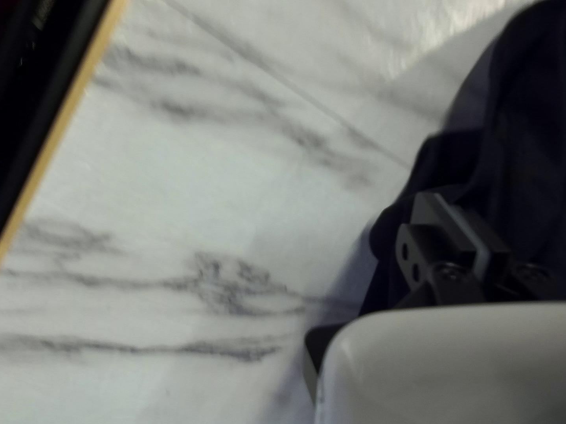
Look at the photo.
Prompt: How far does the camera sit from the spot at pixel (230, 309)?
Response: 243 millimetres.

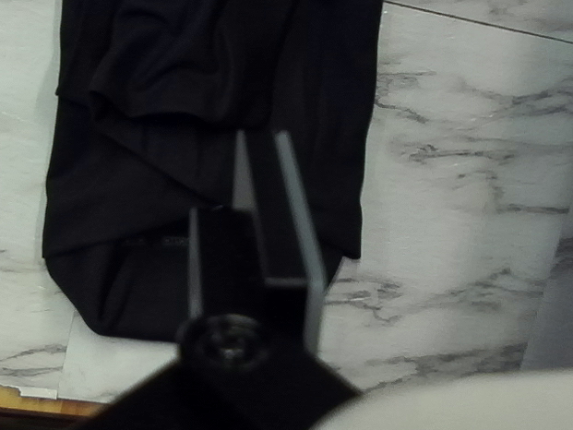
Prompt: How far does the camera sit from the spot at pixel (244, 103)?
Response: 541 millimetres.

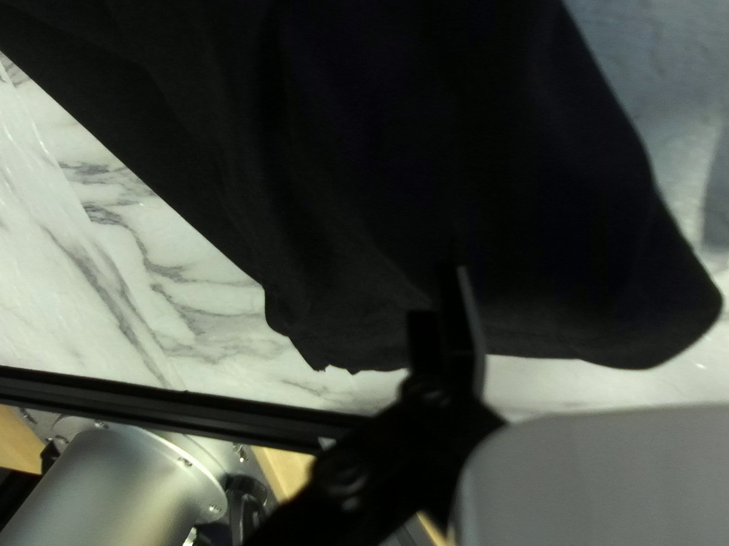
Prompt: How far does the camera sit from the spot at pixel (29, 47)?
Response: 190 millimetres.

